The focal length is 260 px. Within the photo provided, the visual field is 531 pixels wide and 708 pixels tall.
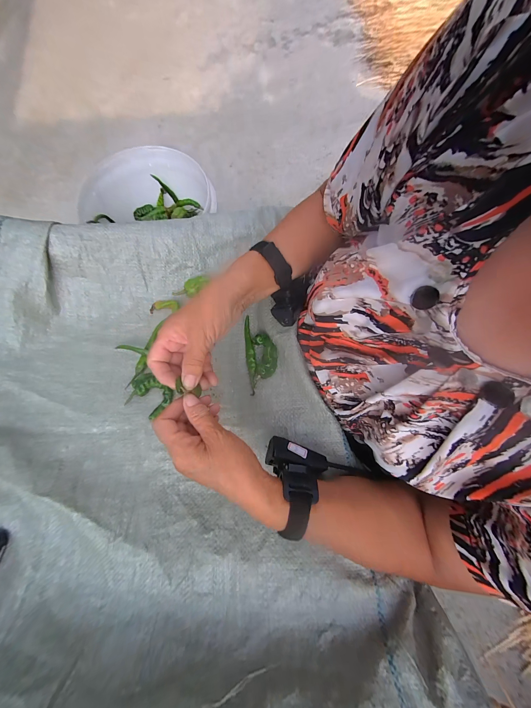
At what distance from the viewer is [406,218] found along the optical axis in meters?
0.209

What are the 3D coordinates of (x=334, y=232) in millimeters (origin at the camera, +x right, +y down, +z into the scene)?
(89, -156, 329)

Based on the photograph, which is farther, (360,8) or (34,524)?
(360,8)

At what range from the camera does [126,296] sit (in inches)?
16.44

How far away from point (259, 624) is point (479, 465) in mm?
276

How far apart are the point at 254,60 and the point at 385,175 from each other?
1878 millimetres

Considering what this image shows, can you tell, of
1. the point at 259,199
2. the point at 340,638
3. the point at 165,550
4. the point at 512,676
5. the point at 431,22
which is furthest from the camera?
the point at 431,22

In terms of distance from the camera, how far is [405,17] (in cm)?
149.4

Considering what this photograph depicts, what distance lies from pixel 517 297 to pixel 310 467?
23.9 centimetres

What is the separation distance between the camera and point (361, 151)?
0.246 m

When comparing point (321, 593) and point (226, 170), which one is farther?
point (226, 170)

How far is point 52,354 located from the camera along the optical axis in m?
0.387

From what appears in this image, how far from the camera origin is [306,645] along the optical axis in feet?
0.841

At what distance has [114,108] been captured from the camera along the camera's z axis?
1.296 metres

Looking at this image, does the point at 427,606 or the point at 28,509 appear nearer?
the point at 427,606

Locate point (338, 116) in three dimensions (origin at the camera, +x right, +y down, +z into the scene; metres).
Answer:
(0.368, -1.190, 1.283)

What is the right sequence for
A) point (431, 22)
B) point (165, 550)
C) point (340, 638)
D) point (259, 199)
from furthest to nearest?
point (431, 22)
point (259, 199)
point (165, 550)
point (340, 638)

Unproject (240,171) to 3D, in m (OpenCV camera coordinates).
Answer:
(-0.112, -0.810, 1.136)

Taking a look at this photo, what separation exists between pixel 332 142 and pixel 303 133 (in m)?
0.143

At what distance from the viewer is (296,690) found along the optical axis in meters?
0.228

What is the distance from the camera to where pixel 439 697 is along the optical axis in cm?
21.3

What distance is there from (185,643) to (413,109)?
526mm

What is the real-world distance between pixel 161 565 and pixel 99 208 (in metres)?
0.659
